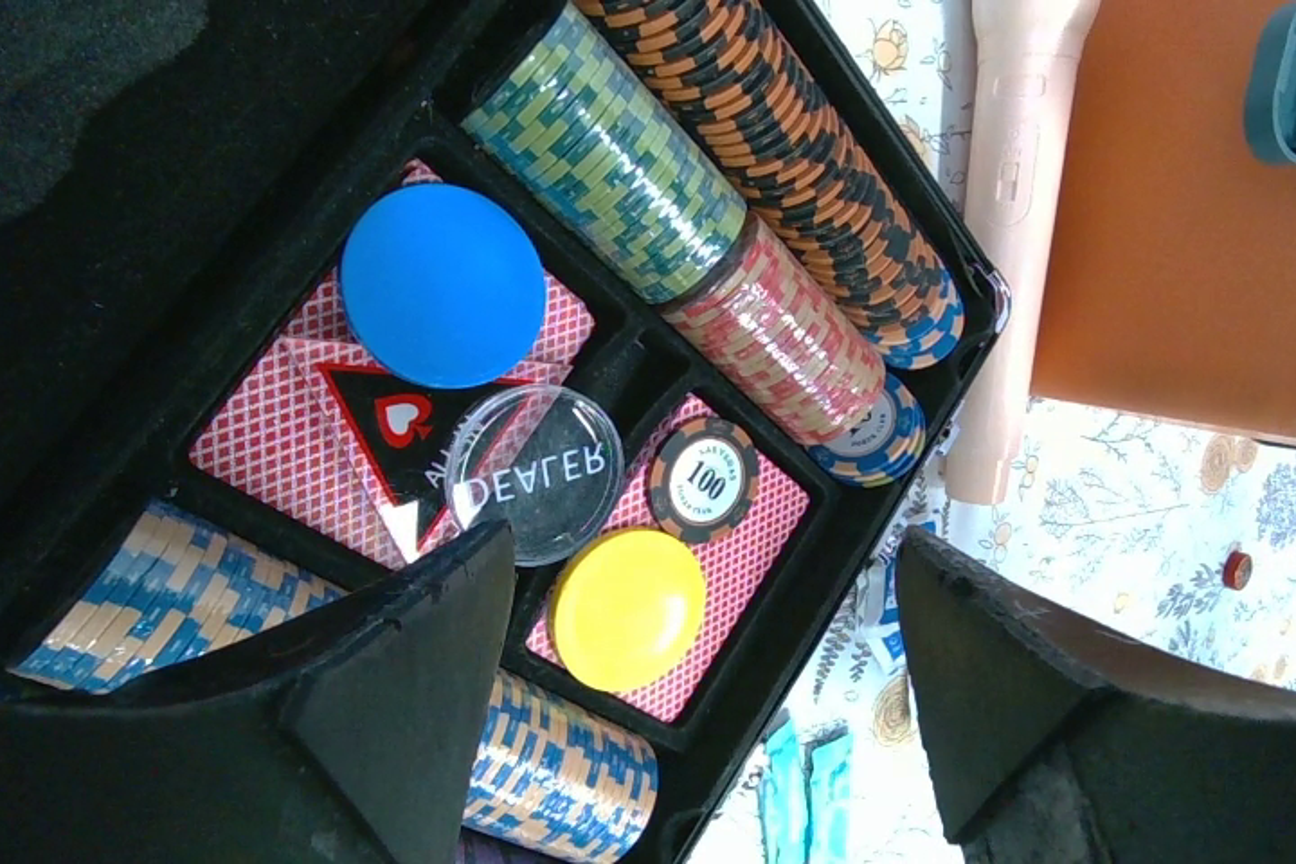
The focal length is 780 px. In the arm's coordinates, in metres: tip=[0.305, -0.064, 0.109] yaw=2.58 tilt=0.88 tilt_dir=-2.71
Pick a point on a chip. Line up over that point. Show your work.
Chip: at (702, 476)
Spot straight below the gripper: (545, 469)
Gap right in the image ≈ 0.050 m
Gap up in the image ≈ -0.008 m
Image right, in the arm's axes = (cos(yaw), sin(yaw)) = (cos(2.58), sin(2.58)) = (-0.846, 0.533)
Image up, in the arm's axes = (-sin(yaw), cos(yaw)) = (-0.533, -0.846)
Move = gap right · image right + gap up · image up = 0.050 · (-0.846, 0.533) + (-0.008) · (-0.533, -0.846) = (-0.038, 0.033) m
Target = tip + move = (0.305, -0.064) + (-0.038, 0.033) = (0.267, -0.031) m
Distance to move = √((-0.038)² + 0.033²) = 0.050 m
Lined up before moving (within 0.02 m)? 0.050 ≥ 0.02, so no
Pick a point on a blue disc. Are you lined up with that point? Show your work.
Blue disc: at (443, 278)
Spot straight below the gripper: (545, 469)
Gap right in the image ≈ -0.026 m
Gap up in the image ≈ 0.050 m
Image right, in the arm's axes = (cos(yaw), sin(yaw)) = (cos(2.58), sin(2.58)) = (-0.846, 0.533)
Image up, in the arm's axes = (-sin(yaw), cos(yaw)) = (-0.533, -0.846)
Move = gap right · image right + gap up · image up = -0.026 · (-0.846, 0.533) + 0.050 · (-0.533, -0.846) = (-0.005, -0.056) m
Target = tip + move = (0.305, -0.064) + (-0.005, -0.056) = (0.300, -0.120) m
Distance to move = √((-0.005)² + (-0.056)²) = 0.056 m
Lined up (within 0.02 m)? 0.056 ≥ 0.02, so no
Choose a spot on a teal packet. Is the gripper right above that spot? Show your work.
Teal packet: at (782, 787)
Spot straight below the gripper: (545, 469)
Gap right in the image ≈ 0.104 m
Gap up in the image ≈ -0.146 m
Image right, in the arm's axes = (cos(yaw), sin(yaw)) = (cos(2.58), sin(2.58)) = (-0.846, 0.533)
Image up, in the arm's axes = (-sin(yaw), cos(yaw)) = (-0.533, -0.846)
Move = gap right · image right + gap up · image up = 0.104 · (-0.846, 0.533) + (-0.146) · (-0.533, -0.846) = (-0.010, 0.179) m
Target = tip + move = (0.305, -0.064) + (-0.010, 0.179) = (0.295, 0.115) m
Distance to move = √((-0.010)² + 0.179²) = 0.179 m
Lined up (within 0.02 m)? 0.179 ≥ 0.02, so no
